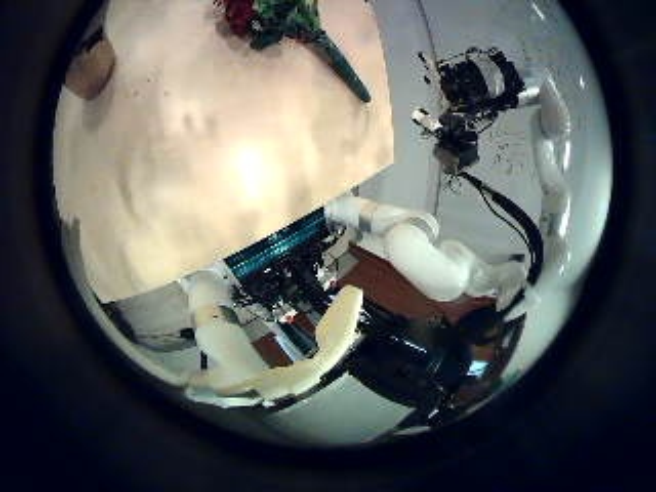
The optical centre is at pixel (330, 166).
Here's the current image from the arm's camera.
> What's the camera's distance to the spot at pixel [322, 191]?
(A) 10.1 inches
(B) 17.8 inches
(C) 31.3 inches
(B)
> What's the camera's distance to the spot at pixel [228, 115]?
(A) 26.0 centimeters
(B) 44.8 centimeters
(A)
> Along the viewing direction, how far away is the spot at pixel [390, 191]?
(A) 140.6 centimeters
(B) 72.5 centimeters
(A)
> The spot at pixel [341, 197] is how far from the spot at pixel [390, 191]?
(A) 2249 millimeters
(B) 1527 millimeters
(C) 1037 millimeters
(C)
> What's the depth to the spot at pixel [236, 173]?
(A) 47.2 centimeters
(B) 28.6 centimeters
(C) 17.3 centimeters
(B)
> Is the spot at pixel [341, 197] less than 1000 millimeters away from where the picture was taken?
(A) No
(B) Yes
(B)
